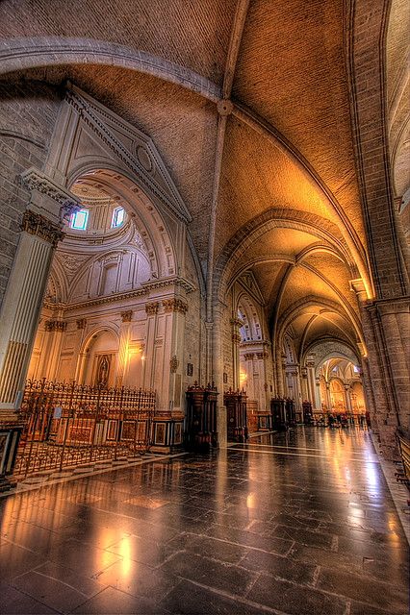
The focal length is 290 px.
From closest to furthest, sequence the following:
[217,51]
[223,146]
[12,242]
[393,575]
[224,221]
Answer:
[393,575] → [12,242] → [217,51] → [223,146] → [224,221]

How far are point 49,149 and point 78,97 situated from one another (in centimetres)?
225

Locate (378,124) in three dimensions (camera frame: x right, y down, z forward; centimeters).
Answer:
(487, -514, 802)

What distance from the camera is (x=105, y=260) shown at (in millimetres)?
16016

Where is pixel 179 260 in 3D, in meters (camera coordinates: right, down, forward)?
(-1.04, -1.91, 11.70)

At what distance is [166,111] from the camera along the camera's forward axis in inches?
395

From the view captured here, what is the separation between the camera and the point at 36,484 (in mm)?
5109

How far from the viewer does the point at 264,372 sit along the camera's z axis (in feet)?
65.3

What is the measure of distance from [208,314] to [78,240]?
30.8 ft

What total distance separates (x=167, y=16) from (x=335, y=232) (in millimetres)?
9181

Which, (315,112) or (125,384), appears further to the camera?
(125,384)

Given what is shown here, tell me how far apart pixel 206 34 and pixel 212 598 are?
1165cm

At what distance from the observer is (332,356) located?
122ft

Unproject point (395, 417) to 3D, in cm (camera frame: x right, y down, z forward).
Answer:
(528, 306, 795)

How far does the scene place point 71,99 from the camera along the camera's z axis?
7719 millimetres

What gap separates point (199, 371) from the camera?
11.9 metres

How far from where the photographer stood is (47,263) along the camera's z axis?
6.25 metres

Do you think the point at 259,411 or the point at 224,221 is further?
the point at 259,411

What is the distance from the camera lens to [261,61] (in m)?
8.57

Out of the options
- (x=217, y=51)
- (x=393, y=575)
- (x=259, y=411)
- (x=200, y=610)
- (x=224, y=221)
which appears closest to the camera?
(x=200, y=610)

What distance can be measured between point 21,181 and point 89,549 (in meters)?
6.65

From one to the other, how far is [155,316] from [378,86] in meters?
9.84

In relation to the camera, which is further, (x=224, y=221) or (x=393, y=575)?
(x=224, y=221)
